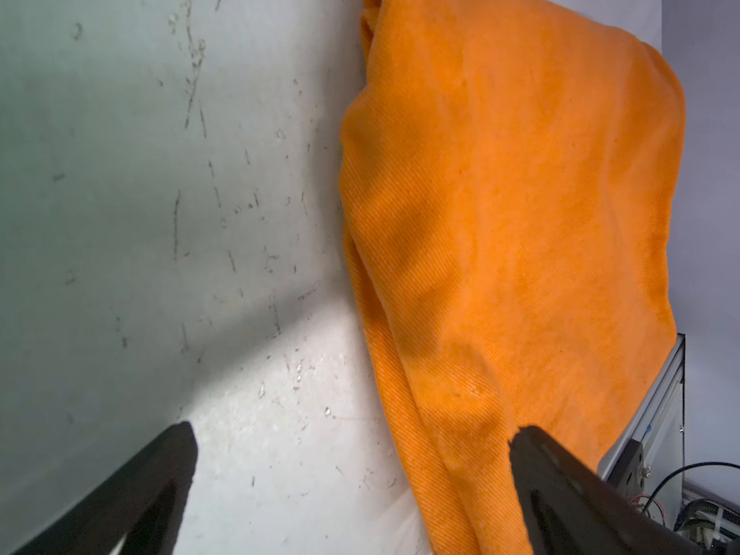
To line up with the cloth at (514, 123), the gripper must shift right.
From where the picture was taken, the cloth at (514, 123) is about 152 mm away.
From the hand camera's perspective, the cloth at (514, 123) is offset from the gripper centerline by 71 mm up.
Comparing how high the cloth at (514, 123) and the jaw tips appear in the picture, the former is higher.
